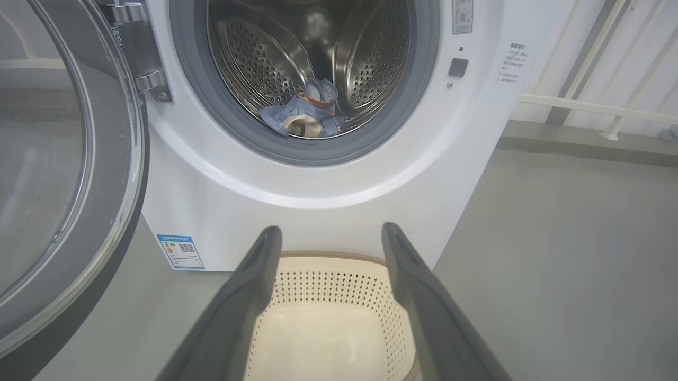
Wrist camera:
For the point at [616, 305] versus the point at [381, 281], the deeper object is the point at [616, 305].
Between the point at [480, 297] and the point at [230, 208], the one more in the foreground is the point at [230, 208].
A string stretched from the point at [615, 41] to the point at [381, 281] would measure 1765 millimeters.
